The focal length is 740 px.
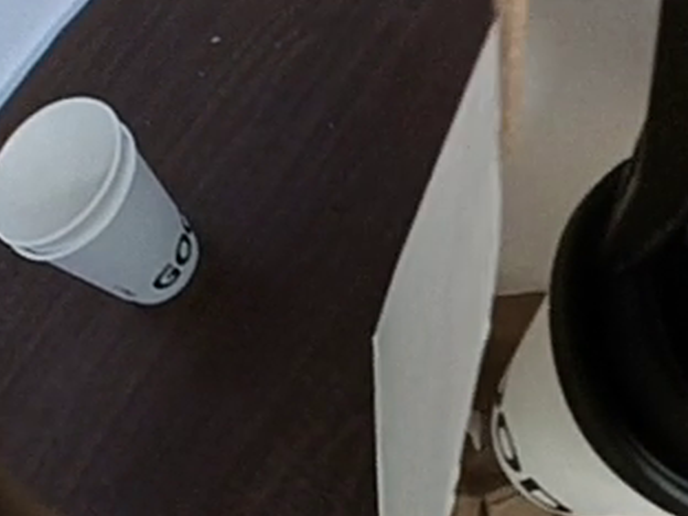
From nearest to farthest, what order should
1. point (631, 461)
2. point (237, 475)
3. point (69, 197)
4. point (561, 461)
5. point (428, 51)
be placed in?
point (631, 461) < point (561, 461) < point (69, 197) < point (237, 475) < point (428, 51)

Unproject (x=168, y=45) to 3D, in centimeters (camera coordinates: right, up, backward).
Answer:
(-13.9, 17.0, -56.5)

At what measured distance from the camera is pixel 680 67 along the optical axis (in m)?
0.09

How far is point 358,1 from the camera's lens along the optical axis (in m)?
0.53

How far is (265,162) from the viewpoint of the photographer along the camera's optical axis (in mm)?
492

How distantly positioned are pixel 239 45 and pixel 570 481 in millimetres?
444

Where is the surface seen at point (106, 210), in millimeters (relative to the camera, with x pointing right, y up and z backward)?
(-121, 26, -368)

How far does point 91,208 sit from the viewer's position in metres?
0.35

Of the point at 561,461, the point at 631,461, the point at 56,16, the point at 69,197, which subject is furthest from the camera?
the point at 56,16

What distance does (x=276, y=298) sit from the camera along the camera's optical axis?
448mm

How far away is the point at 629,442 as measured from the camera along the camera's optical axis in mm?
132

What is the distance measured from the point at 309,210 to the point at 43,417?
22.3 cm

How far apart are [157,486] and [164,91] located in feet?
0.95

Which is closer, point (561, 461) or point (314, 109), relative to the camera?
point (561, 461)

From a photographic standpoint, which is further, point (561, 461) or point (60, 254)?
point (60, 254)

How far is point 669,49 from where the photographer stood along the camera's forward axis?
0.288 ft

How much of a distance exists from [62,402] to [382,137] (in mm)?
270

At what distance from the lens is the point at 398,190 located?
0.46 m

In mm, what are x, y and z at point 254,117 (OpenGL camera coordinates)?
(-62, 98, -510)

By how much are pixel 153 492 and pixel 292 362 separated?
11.5cm

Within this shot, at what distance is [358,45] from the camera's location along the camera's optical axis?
1.683 ft

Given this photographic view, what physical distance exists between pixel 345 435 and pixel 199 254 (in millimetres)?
156
